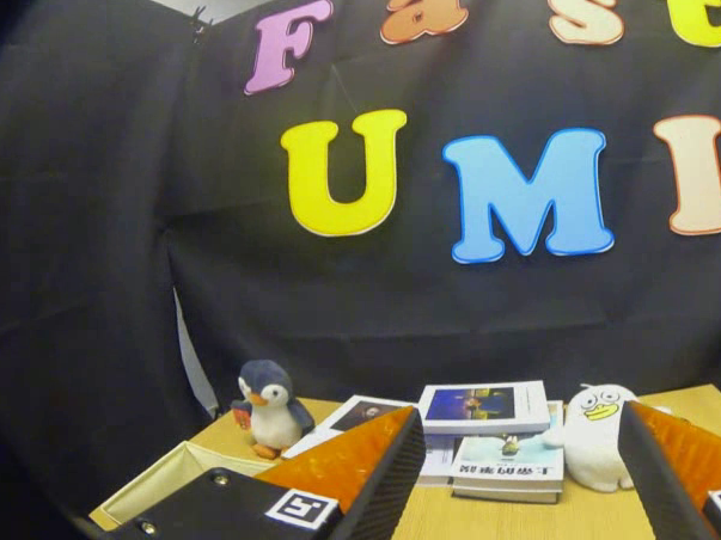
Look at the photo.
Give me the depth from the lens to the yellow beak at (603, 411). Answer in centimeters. 45.6
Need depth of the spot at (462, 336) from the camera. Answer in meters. 0.904
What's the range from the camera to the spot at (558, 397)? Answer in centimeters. 81.6
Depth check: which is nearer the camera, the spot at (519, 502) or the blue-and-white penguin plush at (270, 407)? spot at (519, 502)
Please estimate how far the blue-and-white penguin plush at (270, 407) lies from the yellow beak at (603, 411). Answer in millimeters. 588
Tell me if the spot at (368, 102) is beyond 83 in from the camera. Nope
